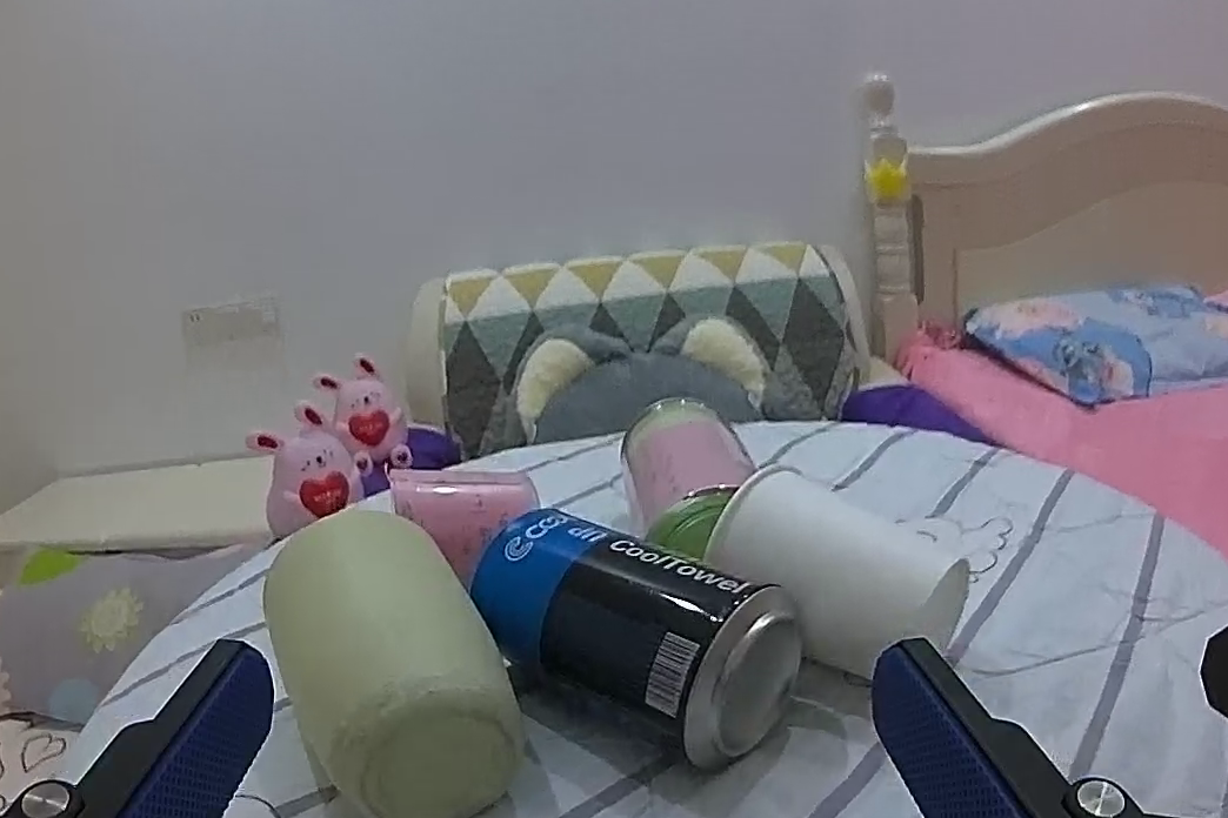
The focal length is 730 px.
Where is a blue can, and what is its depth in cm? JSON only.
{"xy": [698, 650], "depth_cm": 20.3}
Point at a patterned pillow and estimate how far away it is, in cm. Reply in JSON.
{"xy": [1115, 343], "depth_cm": 91.9}
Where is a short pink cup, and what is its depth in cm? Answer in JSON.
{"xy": [455, 507], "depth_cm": 32.6}
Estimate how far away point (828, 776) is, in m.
0.204
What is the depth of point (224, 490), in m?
1.275
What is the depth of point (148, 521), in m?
1.172
